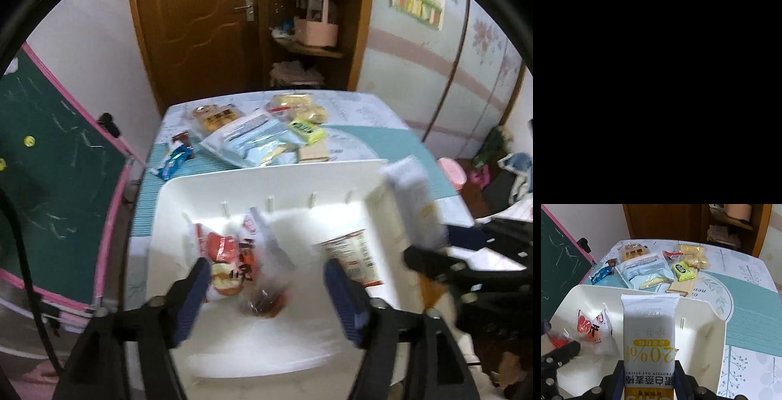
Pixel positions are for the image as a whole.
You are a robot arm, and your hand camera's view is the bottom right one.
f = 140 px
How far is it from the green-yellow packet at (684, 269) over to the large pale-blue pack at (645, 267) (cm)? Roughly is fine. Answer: 10
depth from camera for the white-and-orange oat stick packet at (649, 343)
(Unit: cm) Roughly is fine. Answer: 10
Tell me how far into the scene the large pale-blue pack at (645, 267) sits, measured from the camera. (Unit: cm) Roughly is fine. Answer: 36
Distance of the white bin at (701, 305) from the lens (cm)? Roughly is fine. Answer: 22
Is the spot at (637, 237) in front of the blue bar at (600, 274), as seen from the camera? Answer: No.
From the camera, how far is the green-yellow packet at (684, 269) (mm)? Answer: 363
